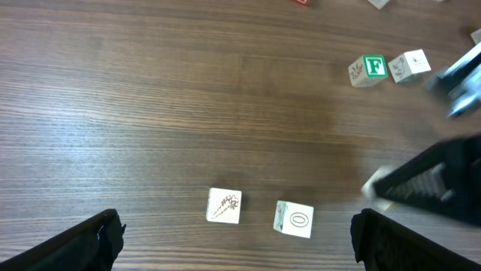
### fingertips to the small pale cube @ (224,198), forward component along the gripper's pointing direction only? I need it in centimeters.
10.8 centimeters

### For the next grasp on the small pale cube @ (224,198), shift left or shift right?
left

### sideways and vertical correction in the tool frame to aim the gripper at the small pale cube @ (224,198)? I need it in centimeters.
1.5 centimeters to the left; 8.0 centimeters down

